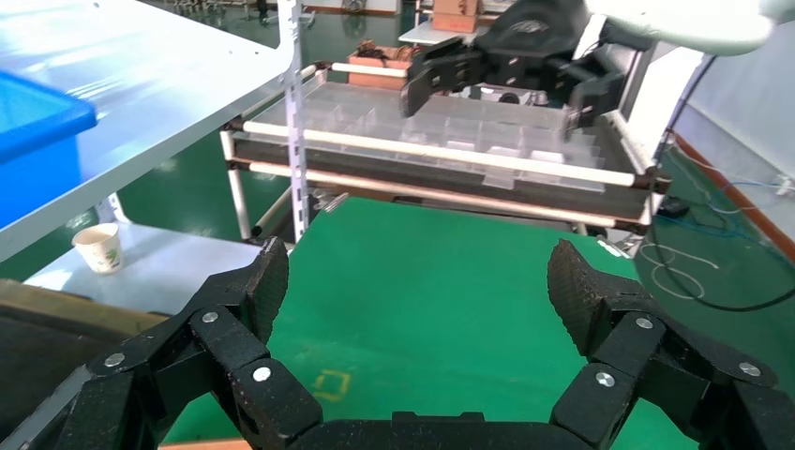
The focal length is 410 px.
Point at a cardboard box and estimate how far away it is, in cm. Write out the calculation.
Location: (448, 22)
Edges: (432, 20), (477, 25)
Size in pixels = √((477 - 432)² + (25 - 20)²) = 45 px
Actual size ≈ 39.0 cm
Depth = focal length × actual size / size in pixels = 410 × 39.0 / 45 = 355.3 cm
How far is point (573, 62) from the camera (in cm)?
29.3
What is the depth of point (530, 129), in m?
1.204
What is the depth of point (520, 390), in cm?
51.2
